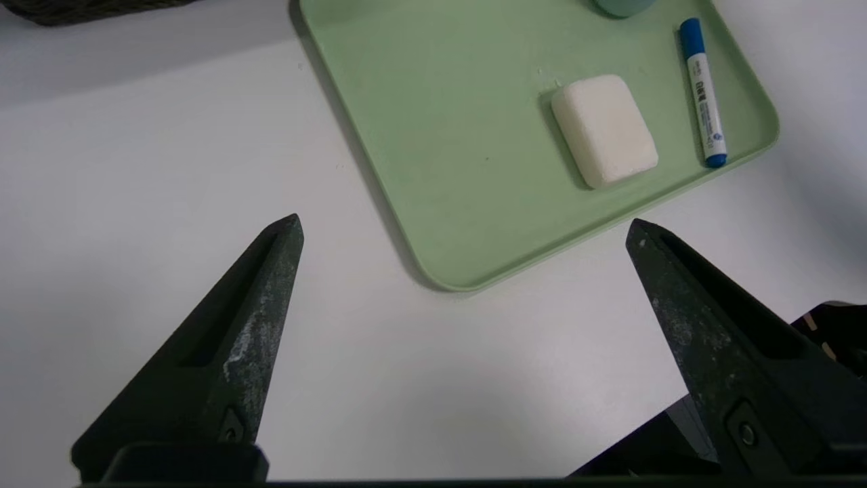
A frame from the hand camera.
Viewing this photo on a small screen that starts at the top and scrolls down, which of the white soap bar or the blue cap near (691, 28) comes into view last? Format: JSON
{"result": "the white soap bar"}
In a vertically flipped version of this photo, is the white soap bar on the right or left? Format: JSON
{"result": "right"}
If the white soap bar were slid sideways to the nearer side edge of the photo, which edge would it reach, right or left? Format: JSON
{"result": "right"}
